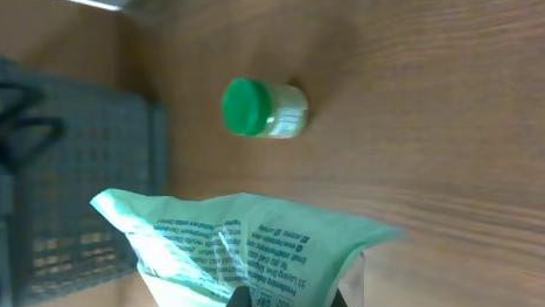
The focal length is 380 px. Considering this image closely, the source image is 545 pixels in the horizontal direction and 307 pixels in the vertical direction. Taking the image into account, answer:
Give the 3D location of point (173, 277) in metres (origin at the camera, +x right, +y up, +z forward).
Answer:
(-0.031, -0.039, 0.117)

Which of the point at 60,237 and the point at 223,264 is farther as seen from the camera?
the point at 60,237

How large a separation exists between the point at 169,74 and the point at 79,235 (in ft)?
1.104

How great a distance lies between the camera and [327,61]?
0.449 m

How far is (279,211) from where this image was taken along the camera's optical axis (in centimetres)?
9.5

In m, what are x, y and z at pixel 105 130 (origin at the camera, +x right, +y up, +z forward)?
(-0.295, 0.041, 0.676)

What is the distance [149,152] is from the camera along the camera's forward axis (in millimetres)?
737

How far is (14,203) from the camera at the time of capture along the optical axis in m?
0.568

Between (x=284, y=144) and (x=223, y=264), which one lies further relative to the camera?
(x=284, y=144)

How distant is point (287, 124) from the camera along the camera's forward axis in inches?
17.70

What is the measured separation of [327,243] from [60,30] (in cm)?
99.7

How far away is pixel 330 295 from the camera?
7.5 centimetres

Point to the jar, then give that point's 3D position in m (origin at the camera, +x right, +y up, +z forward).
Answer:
(264,107), at (-0.009, 0.050, 0.420)

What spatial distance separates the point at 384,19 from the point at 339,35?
59 mm

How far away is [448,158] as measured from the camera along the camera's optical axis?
1.114 ft

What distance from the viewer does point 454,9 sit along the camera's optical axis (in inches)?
13.31

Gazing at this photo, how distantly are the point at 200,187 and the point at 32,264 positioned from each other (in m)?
0.283

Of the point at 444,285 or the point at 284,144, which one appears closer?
the point at 444,285
